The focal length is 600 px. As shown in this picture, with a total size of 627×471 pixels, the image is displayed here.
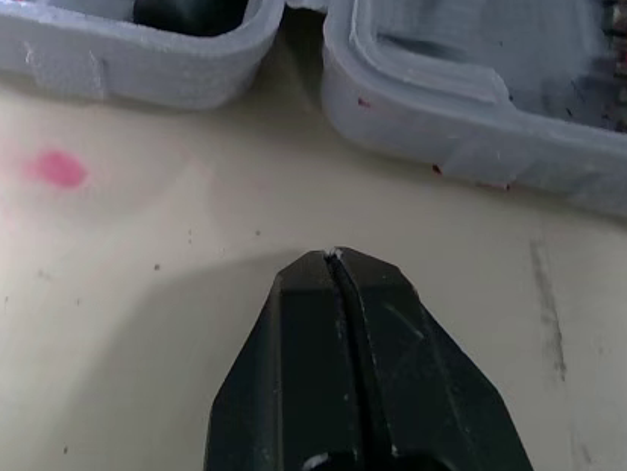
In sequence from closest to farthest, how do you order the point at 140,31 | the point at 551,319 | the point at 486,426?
the point at 486,426, the point at 140,31, the point at 551,319

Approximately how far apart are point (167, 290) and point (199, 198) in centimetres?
1.8

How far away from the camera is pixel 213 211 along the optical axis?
103 millimetres

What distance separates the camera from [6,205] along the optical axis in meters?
0.10

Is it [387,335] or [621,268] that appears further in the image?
[621,268]

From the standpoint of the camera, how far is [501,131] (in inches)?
3.82

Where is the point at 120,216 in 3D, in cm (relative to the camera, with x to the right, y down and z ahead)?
(-3.3, -0.3, 9.9)

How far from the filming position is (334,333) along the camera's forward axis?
7.1cm

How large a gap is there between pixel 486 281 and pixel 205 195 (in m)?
0.05

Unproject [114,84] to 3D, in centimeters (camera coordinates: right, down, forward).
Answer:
(-3.3, -2.5, 9.6)

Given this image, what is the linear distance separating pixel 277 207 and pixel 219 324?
23 mm

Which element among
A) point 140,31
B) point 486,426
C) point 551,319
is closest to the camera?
point 486,426

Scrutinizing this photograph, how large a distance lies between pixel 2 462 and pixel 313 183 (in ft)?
0.21

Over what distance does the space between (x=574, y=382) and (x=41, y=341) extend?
3.45 inches

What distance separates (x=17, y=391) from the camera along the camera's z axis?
85 mm

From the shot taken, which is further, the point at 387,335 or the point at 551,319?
the point at 551,319

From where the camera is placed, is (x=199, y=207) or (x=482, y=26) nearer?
(x=199, y=207)

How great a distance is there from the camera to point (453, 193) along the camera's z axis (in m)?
0.11

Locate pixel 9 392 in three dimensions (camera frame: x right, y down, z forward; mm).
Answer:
(-44, 23, 85)

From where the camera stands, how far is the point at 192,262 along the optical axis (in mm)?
99

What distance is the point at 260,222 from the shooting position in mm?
103

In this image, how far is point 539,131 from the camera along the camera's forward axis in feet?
0.32

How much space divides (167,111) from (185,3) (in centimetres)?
2.1
